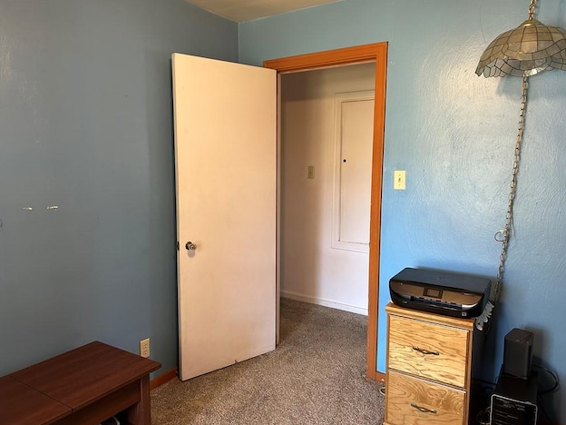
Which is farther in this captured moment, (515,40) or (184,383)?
(184,383)

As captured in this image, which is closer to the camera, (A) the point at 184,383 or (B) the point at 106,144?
(B) the point at 106,144

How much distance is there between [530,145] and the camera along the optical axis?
204 cm

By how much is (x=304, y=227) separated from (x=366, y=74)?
1452 mm

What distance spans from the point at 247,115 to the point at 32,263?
1.44 metres

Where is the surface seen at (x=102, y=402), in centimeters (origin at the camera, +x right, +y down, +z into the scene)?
(-73, 76, 170)

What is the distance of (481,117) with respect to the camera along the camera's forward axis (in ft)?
7.02

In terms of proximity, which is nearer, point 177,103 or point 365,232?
point 177,103

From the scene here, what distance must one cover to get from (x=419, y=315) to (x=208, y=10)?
216 cm

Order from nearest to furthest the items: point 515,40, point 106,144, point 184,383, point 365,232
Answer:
point 515,40, point 106,144, point 184,383, point 365,232

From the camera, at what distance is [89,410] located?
166 cm

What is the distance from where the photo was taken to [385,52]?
7.80 feet

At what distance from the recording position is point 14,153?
1757 millimetres

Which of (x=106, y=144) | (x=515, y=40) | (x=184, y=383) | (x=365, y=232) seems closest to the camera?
(x=515, y=40)

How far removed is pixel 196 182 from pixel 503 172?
5.36 ft

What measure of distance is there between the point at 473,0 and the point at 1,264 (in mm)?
2480

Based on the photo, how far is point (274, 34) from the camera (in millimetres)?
2767

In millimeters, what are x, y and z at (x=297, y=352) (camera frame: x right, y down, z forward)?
(98, 975, 2945)

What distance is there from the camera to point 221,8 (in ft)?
8.57

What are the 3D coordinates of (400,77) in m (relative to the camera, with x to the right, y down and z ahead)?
(0.65, -0.74, 2.35)

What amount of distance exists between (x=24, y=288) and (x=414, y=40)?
2.26 m

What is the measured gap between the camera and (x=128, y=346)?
2317mm

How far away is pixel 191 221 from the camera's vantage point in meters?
2.45
